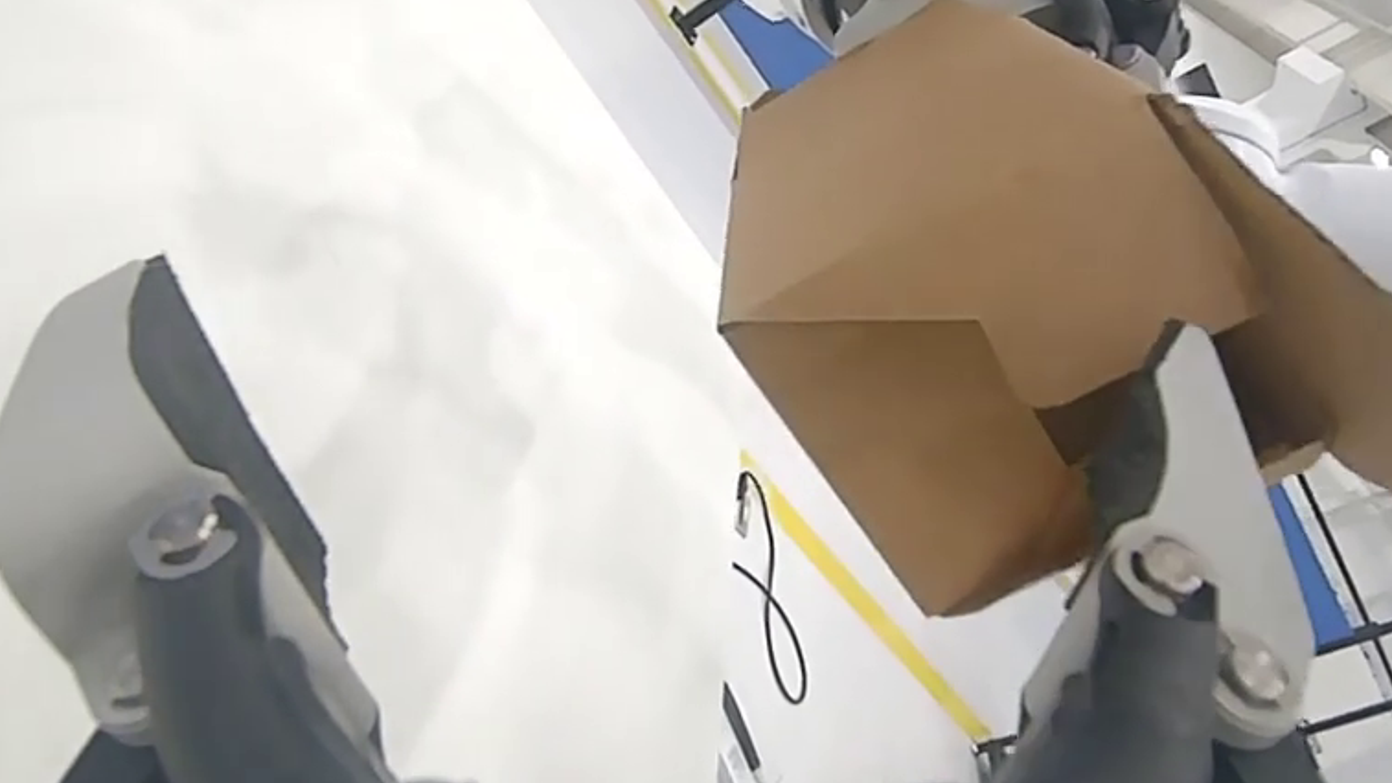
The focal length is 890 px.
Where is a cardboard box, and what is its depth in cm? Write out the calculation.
Location: (969, 225)
Endpoints: (721, 315), (1382, 292)
Apparent span = √((1382 - 721)² + (315 - 292)²) = 661 px
Physical span ≈ 9.3 cm
Distance from the camera = focal length · physical span / apparent span = 890 · 9.3 / 661 = 12.5 cm
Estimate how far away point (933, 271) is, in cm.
13.7
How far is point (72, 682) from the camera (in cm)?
21.3
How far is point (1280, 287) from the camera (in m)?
0.123
